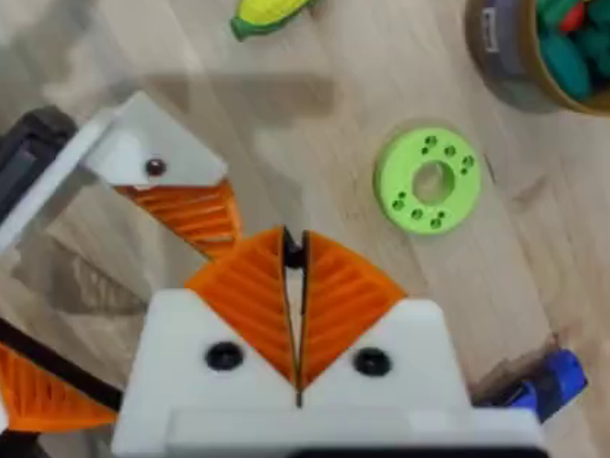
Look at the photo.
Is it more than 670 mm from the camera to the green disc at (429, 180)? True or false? False.
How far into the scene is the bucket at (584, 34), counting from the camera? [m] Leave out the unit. 0.397
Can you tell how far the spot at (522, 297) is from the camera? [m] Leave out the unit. 0.512
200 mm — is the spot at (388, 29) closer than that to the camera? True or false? False.
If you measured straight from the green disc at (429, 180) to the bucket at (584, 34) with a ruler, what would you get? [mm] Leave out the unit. 155
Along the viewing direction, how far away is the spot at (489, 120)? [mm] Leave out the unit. 459
